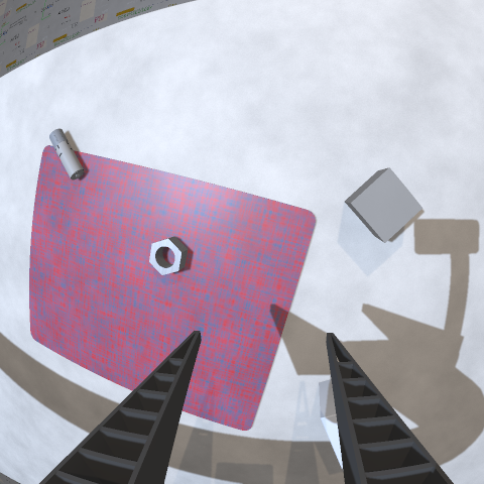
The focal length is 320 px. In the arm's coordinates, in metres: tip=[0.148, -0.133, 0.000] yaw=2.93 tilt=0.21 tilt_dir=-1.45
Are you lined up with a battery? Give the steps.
Battery: pixel (66, 154)
Where the gripper would land: (276, 290)
Gap right in the picture ~ -0.181 m
Gap up in the picture ~ 0.114 m
Picture right, in the arm's axes = (cos(yaw), sin(yaw)) = (cos(2.93), sin(2.93)) = (-0.978, 0.210)
Picture up, in the arm's axes = (-sin(yaw), cos(yaw)) = (-0.210, -0.978)
Move = gap right * picture right + gap up * picture up = -0.181 * (-0.978, 0.210) + 0.114 * (-0.210, -0.978) = (0.153, -0.150) m
Target = tip + move = (0.148, -0.133) + (0.153, -0.150) = (0.301, -0.283) m
Length of the move = sqrt(0.153**2 + (-0.150)**2) = 0.214 m
Lined up (within 0.02 m)? 0.214 >= 0.02, so no
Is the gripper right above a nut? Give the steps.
Nut: pixel (160, 260)
Where the gripper would land: (276, 290)
Gap right in the picture ~ -0.091 m
Gap up in the picture ~ 0.022 m
Picture right, in the arm's axes = (cos(yaw), sin(yaw)) = (cos(2.93), sin(2.93)) = (-0.978, 0.210)
Picture up, in the arm's axes = (-sin(yaw), cos(yaw)) = (-0.210, -0.978)
Move = gap right * picture right + gap up * picture up = -0.091 * (-0.978, 0.210) + 0.022 * (-0.210, -0.978) = (0.084, -0.041) m
Target = tip + move = (0.148, -0.133) + (0.084, -0.041) = (0.232, -0.174) m
Length of the move = sqrt(0.084**2 + (-0.041)**2) = 0.093 m
Lined up (within 0.02 m)? 0.093 >= 0.02, so no
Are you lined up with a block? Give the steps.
Block: pixel (383, 204)
Where the gripper would land: (276, 290)
Gap right in the picture ~ 0.071 m
Gap up in the picture ~ 0.068 m
Picture right, in the arm's axes = (cos(yaw), sin(yaw)) = (cos(2.93), sin(2.93)) = (-0.978, 0.210)
Picture up, in the arm's axes = (-sin(yaw), cos(yaw)) = (-0.210, -0.978)
Move = gap right * picture right + gap up * picture up = 0.071 * (-0.978, 0.210) + 0.068 * (-0.210, -0.978) = (-0.084, -0.052) m
Target = tip + move = (0.148, -0.133) + (-0.084, -0.052) = (0.064, -0.185) m
Length of the move = sqrt((-0.084)**2 + (-0.052)**2) = 0.099 m
Lined up (within 0.02 m)? 0.099 >= 0.02, so no
